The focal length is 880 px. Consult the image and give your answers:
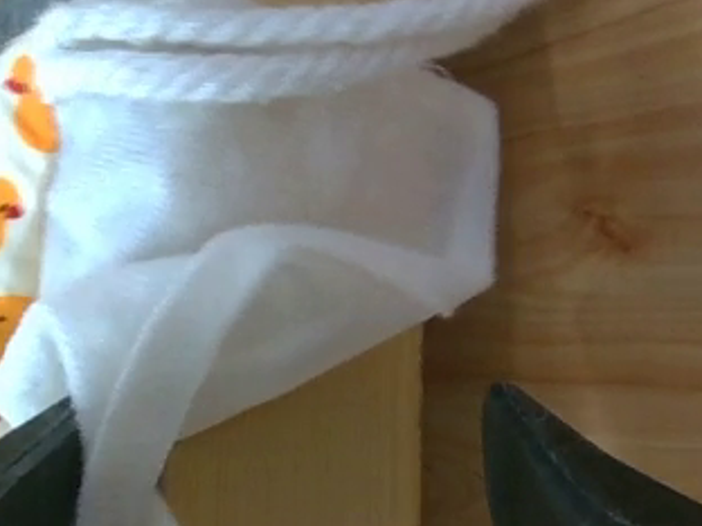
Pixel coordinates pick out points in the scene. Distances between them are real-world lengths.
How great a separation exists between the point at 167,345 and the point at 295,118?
41 mm

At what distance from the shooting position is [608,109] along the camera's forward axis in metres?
0.17

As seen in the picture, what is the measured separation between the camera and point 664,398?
0.16m

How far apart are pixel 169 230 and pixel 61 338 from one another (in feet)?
0.07

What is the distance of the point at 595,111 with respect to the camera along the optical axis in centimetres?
17.0

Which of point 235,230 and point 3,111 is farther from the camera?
point 3,111

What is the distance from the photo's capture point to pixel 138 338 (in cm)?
11.5

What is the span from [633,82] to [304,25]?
2.74 inches

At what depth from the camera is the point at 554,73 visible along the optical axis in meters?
0.18

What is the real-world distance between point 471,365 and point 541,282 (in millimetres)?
29

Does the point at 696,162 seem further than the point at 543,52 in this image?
No

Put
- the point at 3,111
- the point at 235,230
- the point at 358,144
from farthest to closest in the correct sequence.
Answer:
the point at 3,111, the point at 358,144, the point at 235,230

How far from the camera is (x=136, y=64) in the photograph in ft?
0.41

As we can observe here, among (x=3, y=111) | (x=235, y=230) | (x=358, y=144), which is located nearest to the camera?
(x=235, y=230)

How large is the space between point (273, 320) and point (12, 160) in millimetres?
72

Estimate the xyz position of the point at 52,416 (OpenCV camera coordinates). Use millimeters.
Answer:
(-42, 21, 120)

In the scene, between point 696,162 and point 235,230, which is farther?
point 696,162

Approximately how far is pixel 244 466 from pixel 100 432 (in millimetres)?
32

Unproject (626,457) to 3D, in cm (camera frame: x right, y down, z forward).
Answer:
(5.2, 3.7, 16.5)

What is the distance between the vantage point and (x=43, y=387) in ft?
0.43

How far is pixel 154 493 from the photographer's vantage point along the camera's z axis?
4.71 inches

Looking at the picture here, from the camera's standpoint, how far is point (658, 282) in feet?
0.52

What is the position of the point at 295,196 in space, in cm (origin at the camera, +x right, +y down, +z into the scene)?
(-0.8, -1.0, 13.4)
